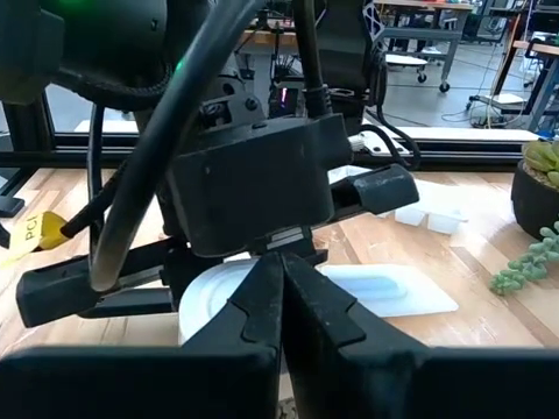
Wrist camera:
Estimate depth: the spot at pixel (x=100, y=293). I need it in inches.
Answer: The distance between the lens and the spot at pixel (x=100, y=293) is 5.7 in.
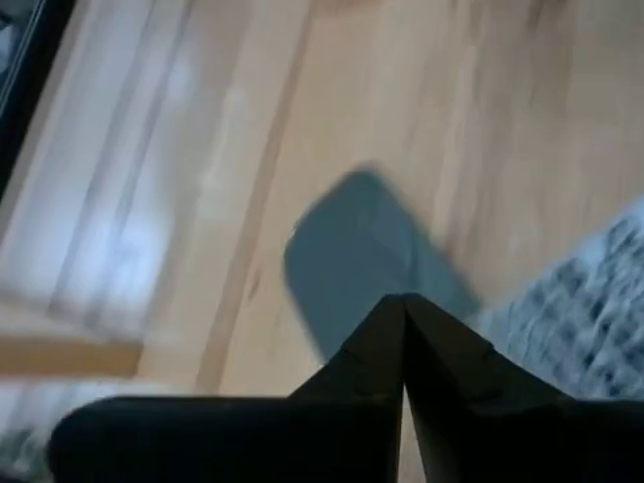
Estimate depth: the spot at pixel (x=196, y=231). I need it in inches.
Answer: The distance between the lens and the spot at pixel (x=196, y=231) is 9.9 in.
